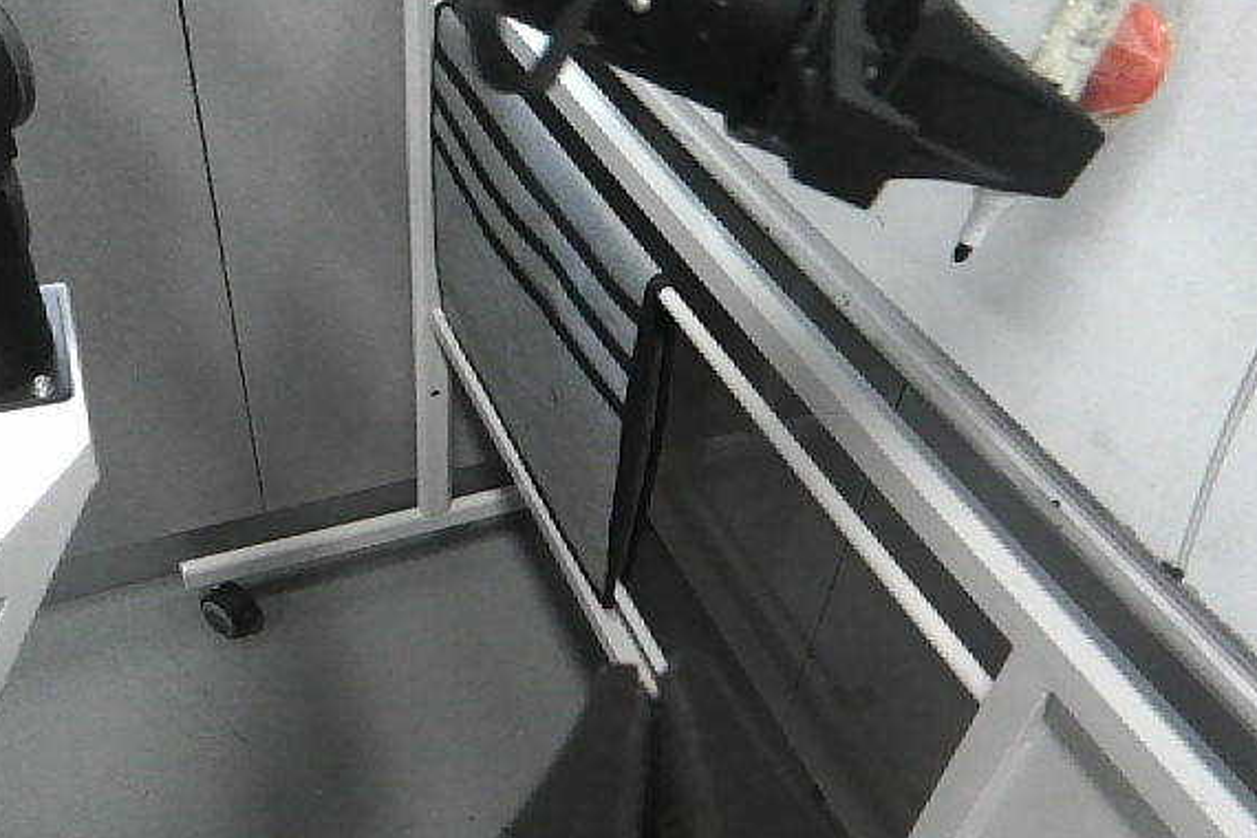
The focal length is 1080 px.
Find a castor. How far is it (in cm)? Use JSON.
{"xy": [228, 609], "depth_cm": 121.2}
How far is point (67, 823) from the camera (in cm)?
105.2
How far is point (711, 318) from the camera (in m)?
0.58
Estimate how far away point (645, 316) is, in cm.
62.3
